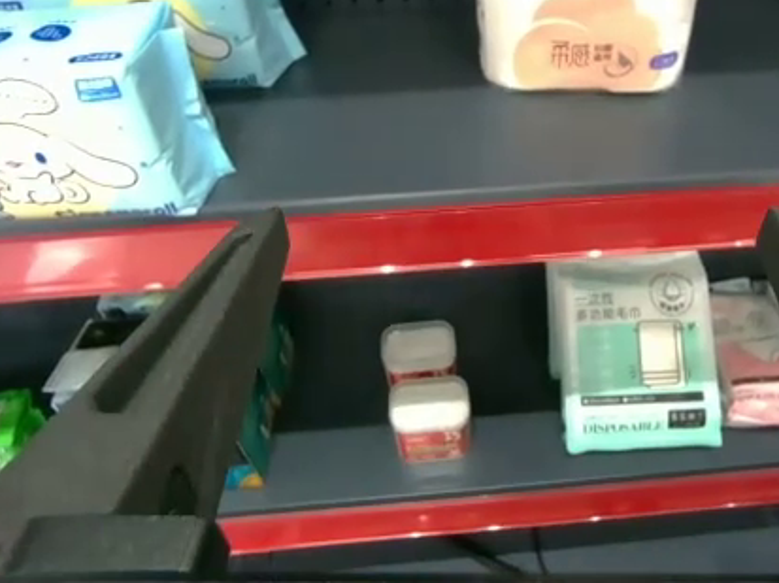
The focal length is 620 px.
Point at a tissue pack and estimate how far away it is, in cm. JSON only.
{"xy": [48, 121], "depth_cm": 32.7}
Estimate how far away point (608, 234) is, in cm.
38.1
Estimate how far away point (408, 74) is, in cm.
49.4
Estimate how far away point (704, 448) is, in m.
0.68
